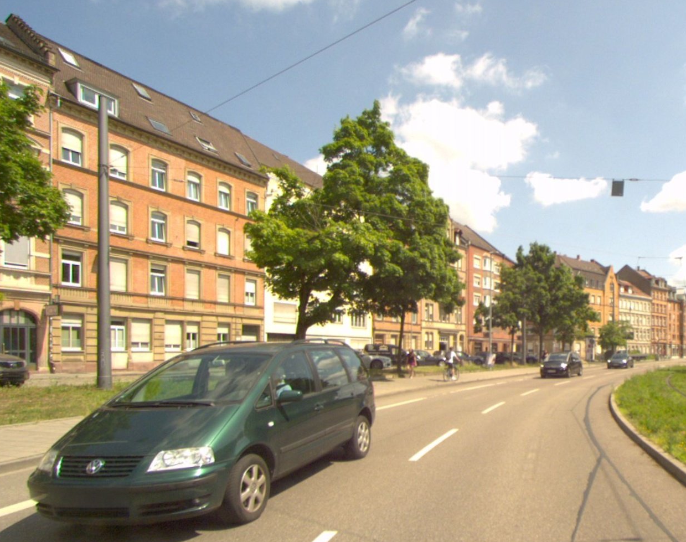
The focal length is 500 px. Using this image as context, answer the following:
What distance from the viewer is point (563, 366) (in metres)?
28.1

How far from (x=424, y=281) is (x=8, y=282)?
69.3 feet

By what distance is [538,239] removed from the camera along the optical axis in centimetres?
4487

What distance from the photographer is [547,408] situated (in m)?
12.9

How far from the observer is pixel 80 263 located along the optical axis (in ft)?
111

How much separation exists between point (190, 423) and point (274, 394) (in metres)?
1.24

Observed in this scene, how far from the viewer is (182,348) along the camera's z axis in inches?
1483

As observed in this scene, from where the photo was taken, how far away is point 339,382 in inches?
284

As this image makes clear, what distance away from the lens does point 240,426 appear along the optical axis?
16.5 feet

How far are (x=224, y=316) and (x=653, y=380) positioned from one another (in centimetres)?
2985

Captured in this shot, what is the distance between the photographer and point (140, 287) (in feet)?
118

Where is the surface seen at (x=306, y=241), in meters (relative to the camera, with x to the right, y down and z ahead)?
(-1.15, -1.09, 21.57)

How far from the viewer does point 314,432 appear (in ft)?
20.0

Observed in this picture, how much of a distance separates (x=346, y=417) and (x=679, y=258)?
19556 millimetres

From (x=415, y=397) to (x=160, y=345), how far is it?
2198cm

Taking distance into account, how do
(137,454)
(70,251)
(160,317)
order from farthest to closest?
(160,317)
(70,251)
(137,454)

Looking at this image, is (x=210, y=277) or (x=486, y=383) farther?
(x=210, y=277)

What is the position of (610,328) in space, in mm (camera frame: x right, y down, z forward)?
(39057, 7658, 66891)

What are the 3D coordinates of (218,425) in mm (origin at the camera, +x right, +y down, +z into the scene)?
(-1088, 1448, 5024)

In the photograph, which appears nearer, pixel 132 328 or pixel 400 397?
pixel 400 397

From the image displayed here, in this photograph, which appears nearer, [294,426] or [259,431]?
[259,431]

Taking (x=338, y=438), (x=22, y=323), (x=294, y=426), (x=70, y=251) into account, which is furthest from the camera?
(x=70, y=251)

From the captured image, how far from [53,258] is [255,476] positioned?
31069 mm
